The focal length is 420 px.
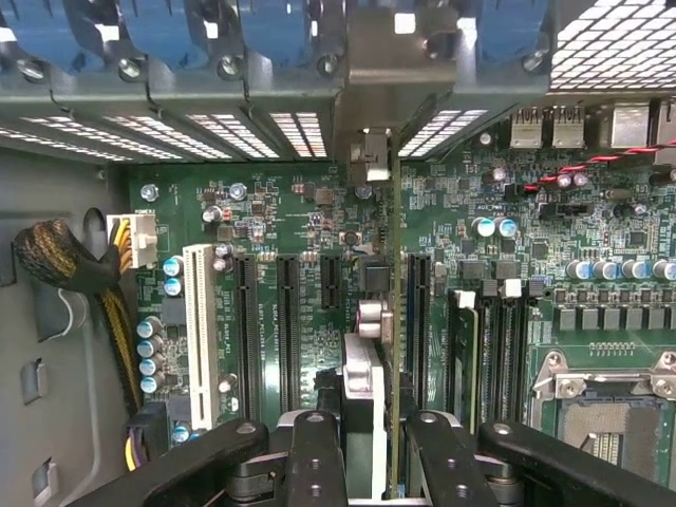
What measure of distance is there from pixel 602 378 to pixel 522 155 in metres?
0.112

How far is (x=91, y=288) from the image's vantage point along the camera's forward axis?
0.466 feet

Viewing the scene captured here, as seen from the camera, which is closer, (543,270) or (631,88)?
(631,88)

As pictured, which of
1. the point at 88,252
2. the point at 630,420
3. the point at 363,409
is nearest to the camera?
the point at 363,409

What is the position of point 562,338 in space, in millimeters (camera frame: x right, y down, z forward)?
(110, 39, 201)

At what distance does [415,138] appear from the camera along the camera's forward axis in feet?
0.454

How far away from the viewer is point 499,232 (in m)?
0.189

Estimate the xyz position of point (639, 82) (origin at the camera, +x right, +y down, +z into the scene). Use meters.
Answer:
(0.108, -0.063, 0.146)

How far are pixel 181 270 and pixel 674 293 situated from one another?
0.770ft

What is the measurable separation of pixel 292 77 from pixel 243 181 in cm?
11.4

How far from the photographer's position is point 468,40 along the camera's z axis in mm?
82

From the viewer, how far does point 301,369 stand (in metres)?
0.203

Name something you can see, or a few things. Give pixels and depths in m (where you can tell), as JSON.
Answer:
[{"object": "empty processor socket", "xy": [613, 413], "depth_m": 0.202}, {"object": "case", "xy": [211, 127], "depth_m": 0.116}, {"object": "gpu", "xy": [395, 316]}]

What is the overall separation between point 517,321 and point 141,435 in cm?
17.9

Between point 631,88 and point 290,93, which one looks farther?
point 631,88

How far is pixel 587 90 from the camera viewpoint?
0.505 feet

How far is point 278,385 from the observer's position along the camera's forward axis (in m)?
0.204

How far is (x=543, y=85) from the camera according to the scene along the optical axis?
0.278 feet
